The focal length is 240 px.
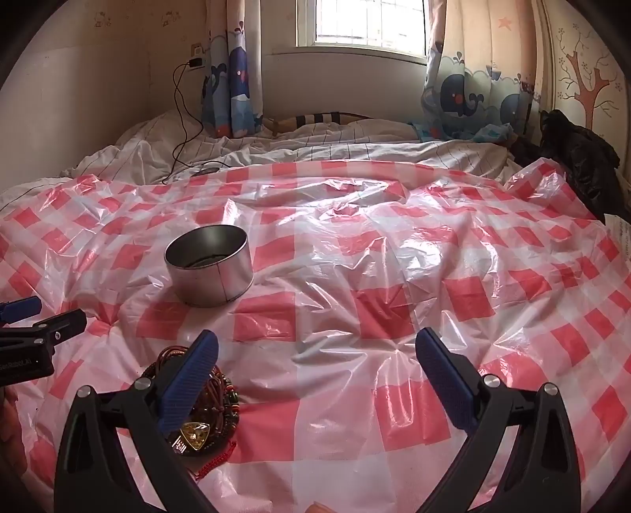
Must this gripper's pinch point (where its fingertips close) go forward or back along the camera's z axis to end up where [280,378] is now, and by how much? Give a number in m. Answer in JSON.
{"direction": "forward", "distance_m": 0.044}

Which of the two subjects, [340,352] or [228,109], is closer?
[340,352]

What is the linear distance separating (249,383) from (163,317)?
12.3 cm

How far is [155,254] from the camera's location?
292mm

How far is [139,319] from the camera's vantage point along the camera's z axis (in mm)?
206

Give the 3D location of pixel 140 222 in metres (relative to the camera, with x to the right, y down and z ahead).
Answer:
(-0.338, -0.081, 0.371)

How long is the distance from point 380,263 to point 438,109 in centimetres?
91.5

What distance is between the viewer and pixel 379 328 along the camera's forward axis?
21.0 centimetres

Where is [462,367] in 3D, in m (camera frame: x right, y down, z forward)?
(0.054, 0.038, 0.072)

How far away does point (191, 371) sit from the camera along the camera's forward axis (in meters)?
0.079

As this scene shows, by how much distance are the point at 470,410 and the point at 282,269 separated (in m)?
0.236

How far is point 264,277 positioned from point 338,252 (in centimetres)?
9.2

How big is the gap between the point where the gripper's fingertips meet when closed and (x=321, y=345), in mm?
72

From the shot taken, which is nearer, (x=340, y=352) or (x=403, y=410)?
(x=403, y=410)

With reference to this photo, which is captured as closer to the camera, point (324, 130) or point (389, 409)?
point (389, 409)

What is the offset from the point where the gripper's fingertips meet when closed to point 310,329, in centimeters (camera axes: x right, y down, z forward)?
(-0.6, 1.9, 7.8)

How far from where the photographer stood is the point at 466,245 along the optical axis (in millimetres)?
291

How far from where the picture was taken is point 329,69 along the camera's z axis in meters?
0.815

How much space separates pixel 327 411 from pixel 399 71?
1.245 m

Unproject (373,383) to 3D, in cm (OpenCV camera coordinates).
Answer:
(4.2, 8.9, 16.3)

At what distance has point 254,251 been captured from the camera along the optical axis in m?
0.321

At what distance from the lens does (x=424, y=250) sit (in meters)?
0.273

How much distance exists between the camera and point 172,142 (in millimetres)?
670

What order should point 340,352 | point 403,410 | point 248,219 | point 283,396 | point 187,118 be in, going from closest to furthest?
point 403,410 < point 283,396 < point 340,352 < point 248,219 < point 187,118

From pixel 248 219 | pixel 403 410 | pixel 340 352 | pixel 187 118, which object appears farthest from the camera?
pixel 187 118

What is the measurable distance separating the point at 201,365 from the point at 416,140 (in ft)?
3.275

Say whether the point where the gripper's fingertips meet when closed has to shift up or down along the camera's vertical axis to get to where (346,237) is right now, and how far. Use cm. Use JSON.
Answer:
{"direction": "up", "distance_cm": 7.3}
